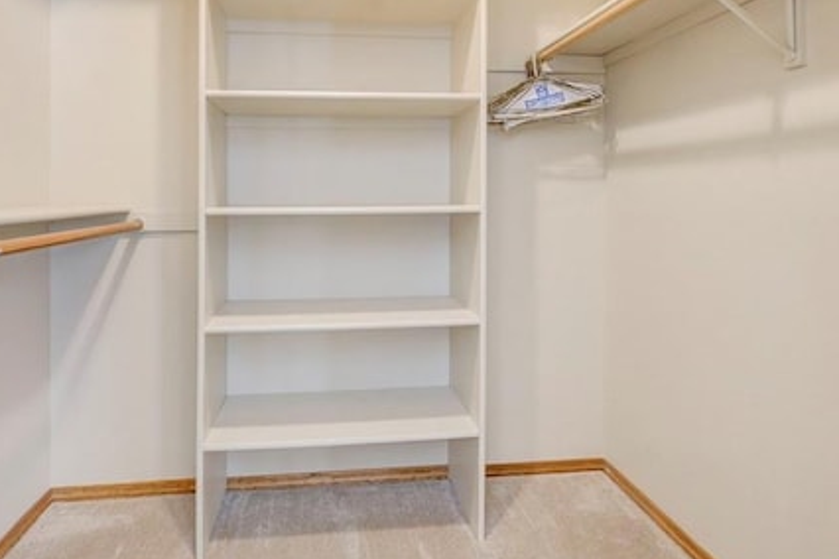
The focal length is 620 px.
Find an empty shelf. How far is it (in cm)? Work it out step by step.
Position in the image: (339, 420)
Edge pixels: (209, 428), (469, 414)
Size in pixels = √((469 - 209)² + (428 - 414)²) = 260 px
Actual size ≈ 71.6 cm
Distance from the camera = focal length · actual size / size in pixels = 620 · 71.6 / 260 = 170.7 cm
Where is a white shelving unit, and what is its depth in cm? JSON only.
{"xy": [339, 174], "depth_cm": 189.6}
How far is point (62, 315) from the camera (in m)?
1.832
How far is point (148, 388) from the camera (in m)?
1.872
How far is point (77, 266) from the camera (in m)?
1.835
